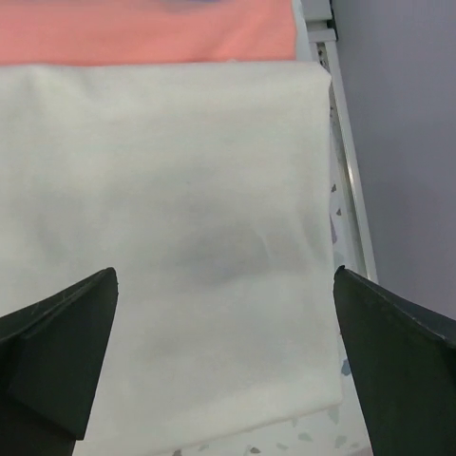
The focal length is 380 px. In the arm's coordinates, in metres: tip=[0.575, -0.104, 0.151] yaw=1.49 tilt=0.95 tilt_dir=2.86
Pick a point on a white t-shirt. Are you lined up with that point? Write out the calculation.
White t-shirt: at (125, 218)
Spot straight below the gripper: (190, 268)
Offset right in the picture ≈ -0.039 m
Offset up in the picture ≈ 0.030 m
Picture right, in the arm's axes = (cos(yaw), sin(yaw)) = (cos(1.49), sin(1.49)) = (0.081, 0.997)
Picture up, in the arm's axes = (-sin(yaw), cos(yaw)) = (-0.997, 0.081)
Move = offset right * picture right + offset up * picture up = -0.039 * (0.081, 0.997) + 0.030 * (-0.997, 0.081) = (-0.033, -0.036) m
Target = tip + move = (0.575, -0.104) + (-0.033, -0.036) = (0.542, -0.140) m
Length of the move = sqrt((-0.033)^2 + (-0.036)^2) = 0.049 m
Lined up (within 0.02 m)? 0.049 >= 0.02, so no
